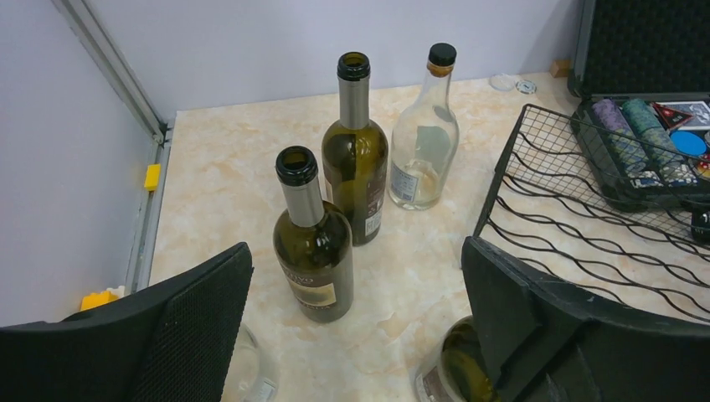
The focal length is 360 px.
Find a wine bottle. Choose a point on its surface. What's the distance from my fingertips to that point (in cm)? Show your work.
Where the fingertips would meet: pixel (360, 248), depth ≈ 14.9 cm
Wine bottle: pixel (353, 148), depth ≈ 37.4 cm
Ahead = object depth − fingertip depth = 37.4 − 14.9 = 22.5 cm
Right of the fingertips ≈ -0.7 cm
Down from the fingertips ≈ -7.3 cm
Total distance = √(ahead² + right² + down²) = √(22.5² + (-0.7)² + (-7.3)²) = 23.7 cm
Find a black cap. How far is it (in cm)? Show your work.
Location: (442, 52)
Opposite edges: (429, 54), (455, 54)
Span in the image = 455 − 429 = 26 px
True span ≈ 2.8 cm
Depth = focal length × true span / span in the image = 360 × 2.8 / 26 = 38.8 cm
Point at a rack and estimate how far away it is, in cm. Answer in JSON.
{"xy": [555, 219], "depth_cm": 55.9}
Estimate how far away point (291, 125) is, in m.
0.672
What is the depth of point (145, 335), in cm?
7.2
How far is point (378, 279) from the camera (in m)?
0.508
